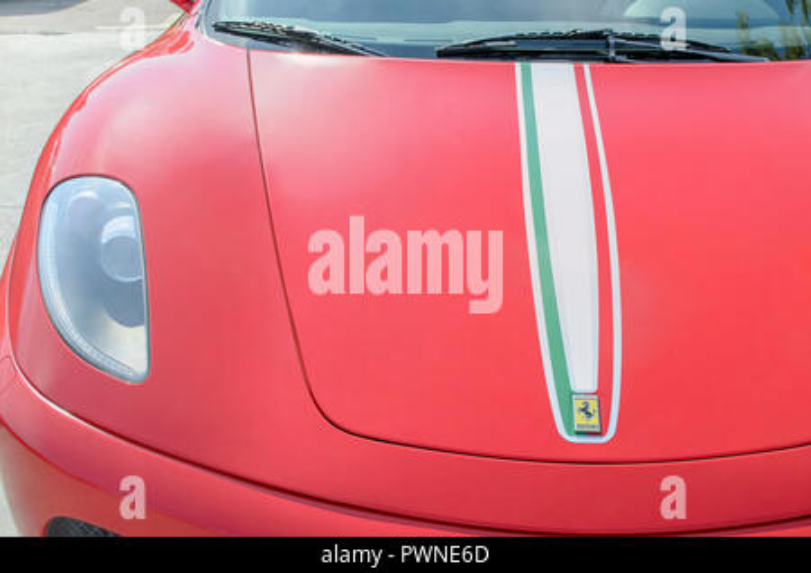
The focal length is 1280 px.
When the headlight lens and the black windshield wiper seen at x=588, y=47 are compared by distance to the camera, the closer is the headlight lens.
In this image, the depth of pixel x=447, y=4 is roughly 2.7 meters.
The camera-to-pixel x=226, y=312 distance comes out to 2.1 meters.
